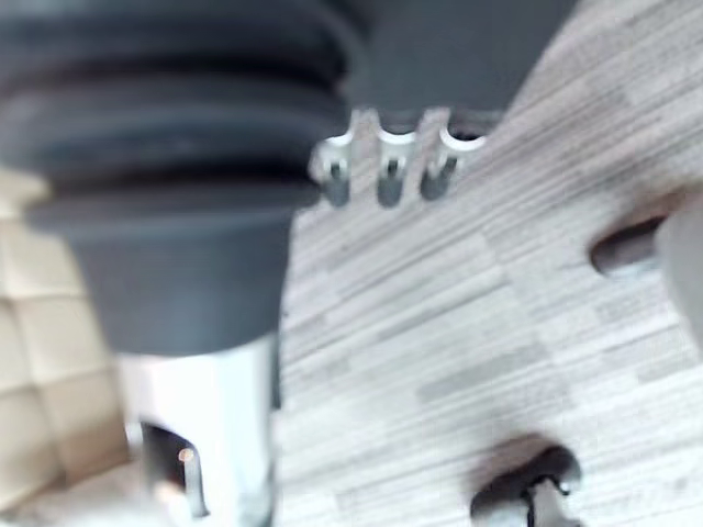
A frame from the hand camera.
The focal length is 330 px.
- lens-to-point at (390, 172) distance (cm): 14.8
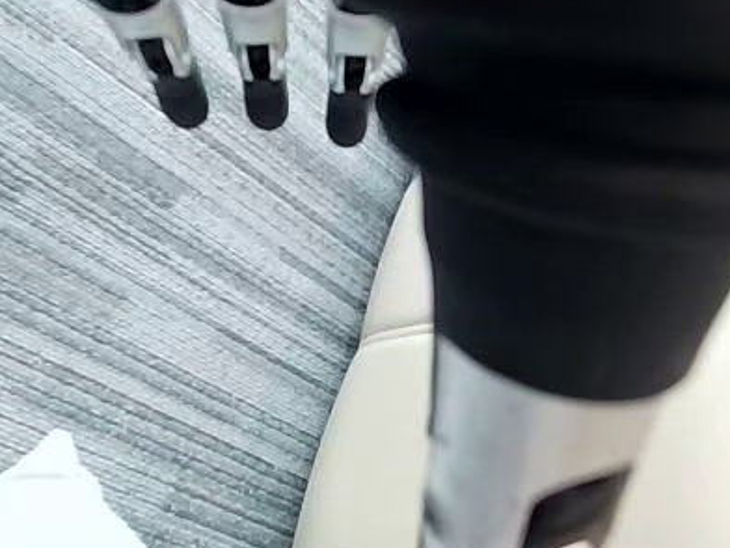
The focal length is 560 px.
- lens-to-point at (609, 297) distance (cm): 5.5
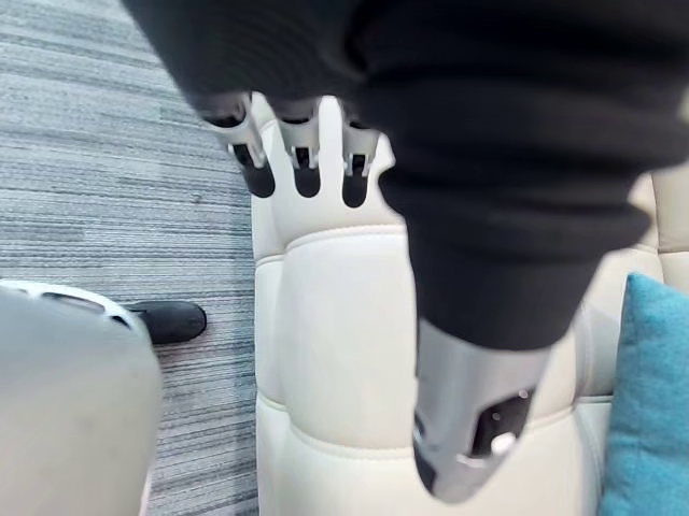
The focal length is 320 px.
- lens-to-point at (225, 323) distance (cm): 54.1
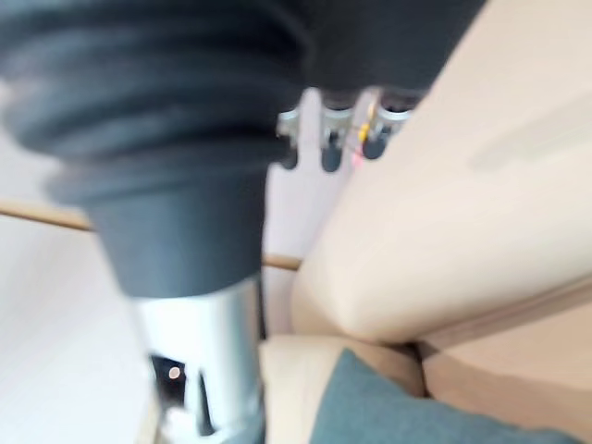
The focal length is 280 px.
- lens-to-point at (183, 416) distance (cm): 9.4
